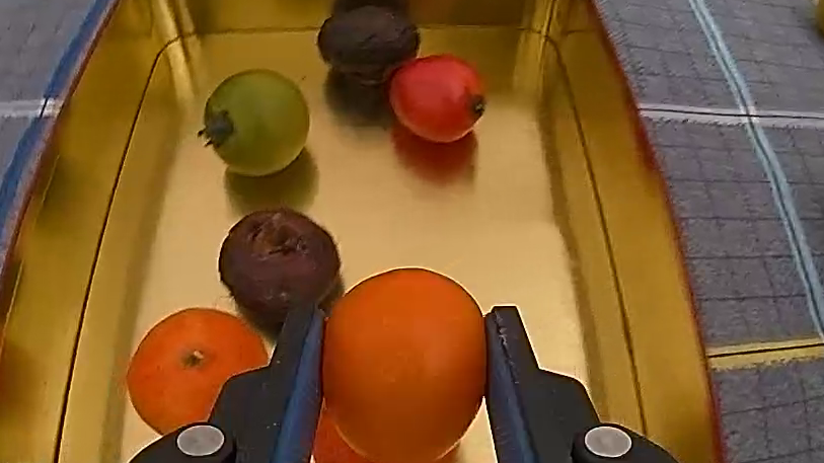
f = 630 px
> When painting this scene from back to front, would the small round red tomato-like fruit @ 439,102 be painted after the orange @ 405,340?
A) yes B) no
B)
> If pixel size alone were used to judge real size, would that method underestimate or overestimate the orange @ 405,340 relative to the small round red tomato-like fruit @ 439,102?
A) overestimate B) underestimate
A)
